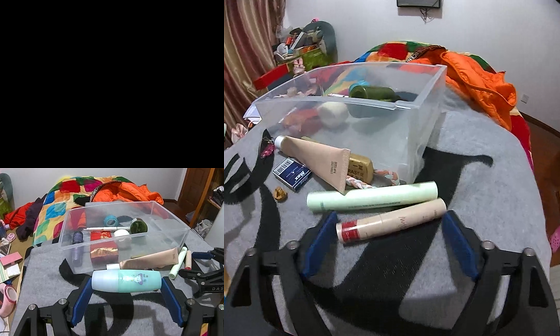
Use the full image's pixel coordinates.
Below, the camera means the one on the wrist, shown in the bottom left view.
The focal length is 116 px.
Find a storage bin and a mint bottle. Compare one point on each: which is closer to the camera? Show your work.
Storage bin: pixel (166, 240), depth ~ 22.6 cm
Mint bottle: pixel (126, 281), depth ~ 10.8 cm
Compare the depths: 10.8 < 22.6
Answer: mint bottle
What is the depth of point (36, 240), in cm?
41.3
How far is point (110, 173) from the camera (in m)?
1.46
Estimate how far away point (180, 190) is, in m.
2.08
